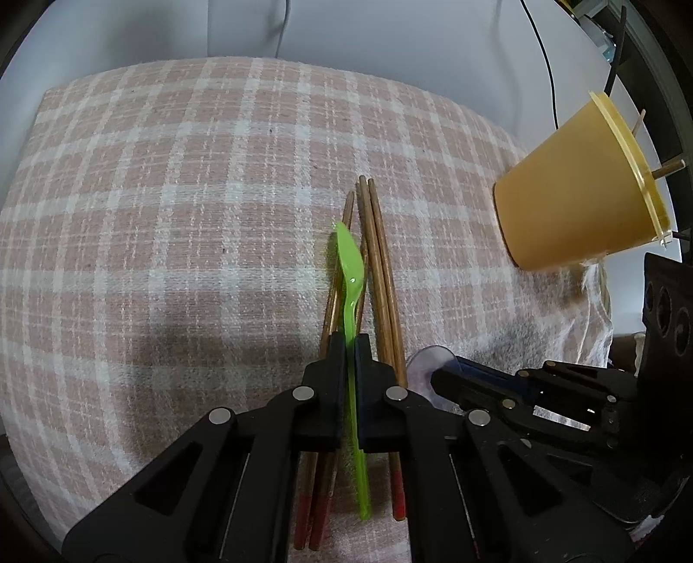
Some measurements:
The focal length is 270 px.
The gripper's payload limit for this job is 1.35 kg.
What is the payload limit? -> The payload limit is 1.35 kg.
If I'm looking through this camera, how far away is the chopsticks near (381, 268)? -> 6.1in
What's the depth of point (274, 300) in this frame? -> 5.4in
Please tell me the depth of the checked cloth near (172, 217) as seen from the camera. -> 5.0in
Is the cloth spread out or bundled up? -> The cloth is spread out over the surface.
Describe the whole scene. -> A checked cloth in pinkish-brown and white covers a pale surface, with wooden sticks and a green plastic utensil lying near its middle. A yellow container with sticks poking out of it is at the upper right. Black gripper parts reach in from the bottom, and another black mechanical device is at the lower right.
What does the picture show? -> A black gripper is over a bright green utensil and several wooden sticks on a checked cloth, with a yellow container to the right.
Let me know the depth of the green spoon near (351, 277). -> 5.4in
